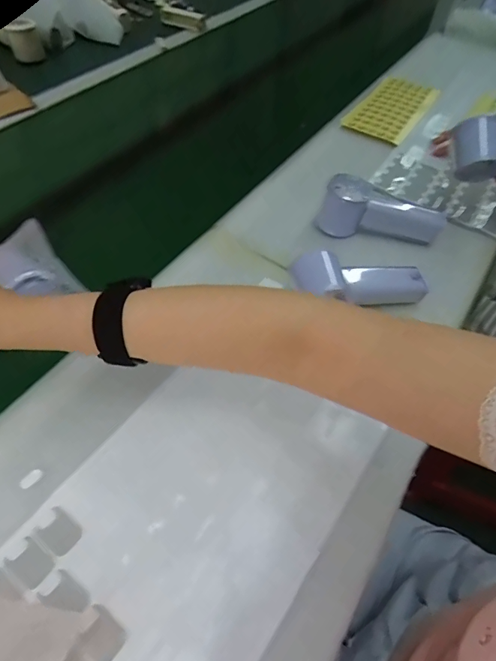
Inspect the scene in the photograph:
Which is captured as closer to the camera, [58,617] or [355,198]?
[58,617]

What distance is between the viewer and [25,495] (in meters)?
0.340

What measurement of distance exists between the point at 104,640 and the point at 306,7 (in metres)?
1.367

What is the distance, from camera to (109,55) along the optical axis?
86.8 centimetres

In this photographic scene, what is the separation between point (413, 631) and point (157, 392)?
322 mm

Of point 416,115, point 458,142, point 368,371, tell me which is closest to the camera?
point 368,371

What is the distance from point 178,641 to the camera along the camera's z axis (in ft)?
0.954

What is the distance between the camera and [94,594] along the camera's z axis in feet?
0.986

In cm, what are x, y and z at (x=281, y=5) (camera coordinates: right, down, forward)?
(9.4, -90.7, 117.3)

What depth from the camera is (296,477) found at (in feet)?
1.175

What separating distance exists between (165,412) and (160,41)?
850mm

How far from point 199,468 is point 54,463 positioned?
0.400 ft

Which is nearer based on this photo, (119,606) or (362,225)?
(119,606)

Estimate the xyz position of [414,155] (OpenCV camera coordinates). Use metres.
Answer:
(0.257, -0.270, 0.648)

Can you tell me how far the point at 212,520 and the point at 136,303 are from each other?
18.4cm

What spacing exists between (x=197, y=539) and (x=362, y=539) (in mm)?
129

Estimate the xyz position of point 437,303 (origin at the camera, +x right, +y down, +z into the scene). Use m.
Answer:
(0.270, -0.039, 0.597)

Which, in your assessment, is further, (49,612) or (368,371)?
(49,612)

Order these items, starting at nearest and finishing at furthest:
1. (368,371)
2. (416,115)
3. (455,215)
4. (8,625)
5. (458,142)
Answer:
(368,371)
(8,625)
(458,142)
(455,215)
(416,115)

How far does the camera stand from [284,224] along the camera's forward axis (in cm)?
77.9

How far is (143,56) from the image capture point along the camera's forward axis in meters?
0.860

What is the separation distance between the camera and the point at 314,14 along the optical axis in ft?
3.617

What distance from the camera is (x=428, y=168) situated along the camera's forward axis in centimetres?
63.4
